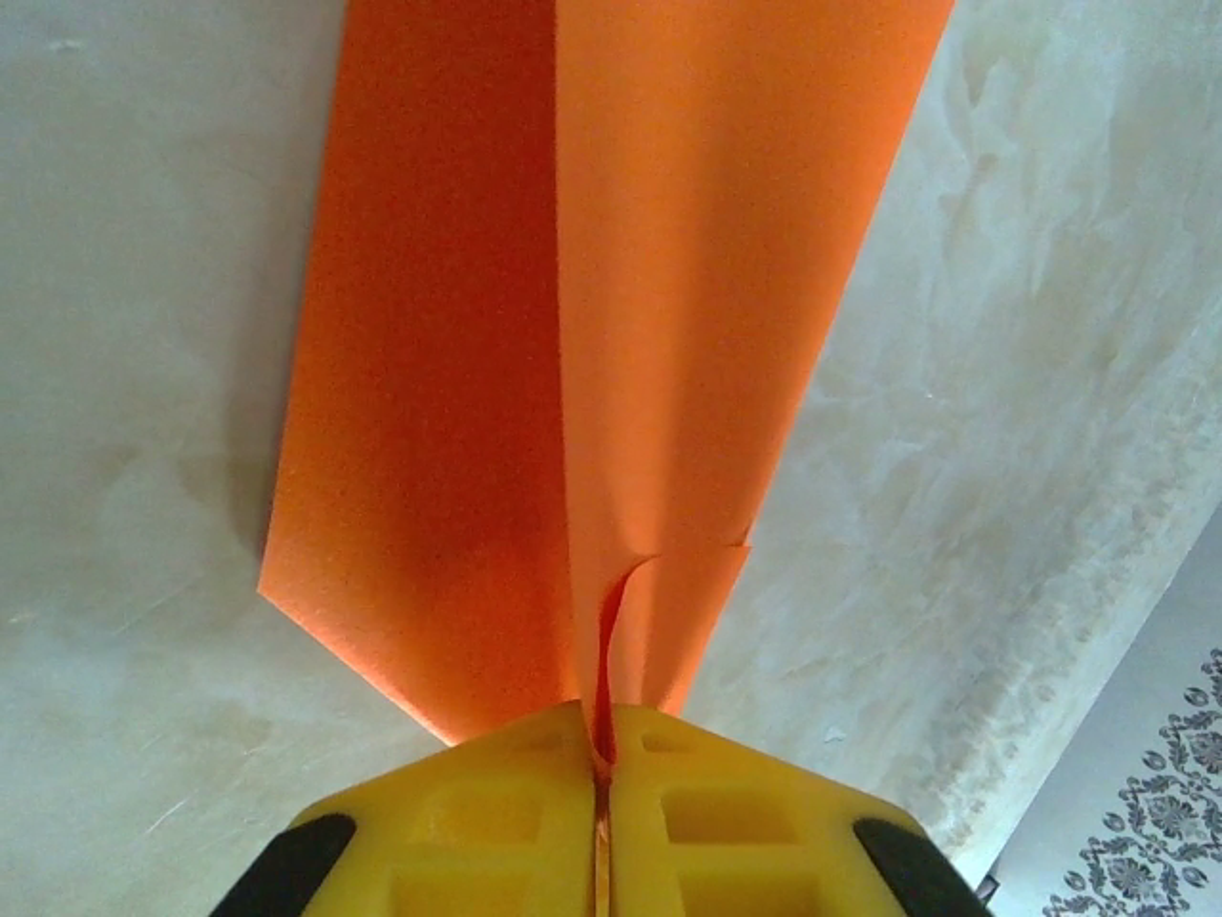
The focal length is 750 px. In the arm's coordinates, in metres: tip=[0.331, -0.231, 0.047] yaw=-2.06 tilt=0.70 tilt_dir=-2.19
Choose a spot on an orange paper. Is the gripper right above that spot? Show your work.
Orange paper: pixel (596, 209)
Where the gripper would land: (478, 613)
Gap right in the picture ≈ 0.024 m
Gap up in the picture ≈ 0.055 m
Picture right, in the arm's axes = (cos(yaw), sin(yaw)) = (cos(-2.06), sin(-2.06)) = (-0.470, -0.883)
Picture up, in the arm's axes = (-sin(yaw), cos(yaw)) = (0.883, -0.470)
Move = gap right × picture right + gap up × picture up = 0.024 × (-0.470, -0.883) + 0.055 × (0.883, -0.470) = (0.037, -0.047) m
Goal = tip + move = (0.331, -0.231) + (0.037, -0.047) = (0.368, -0.278) m
Length of the move = √(0.037² + (-0.047)²) = 0.060 m
Lined up (within 0.02 m)? 0.060 ≥ 0.02, so no
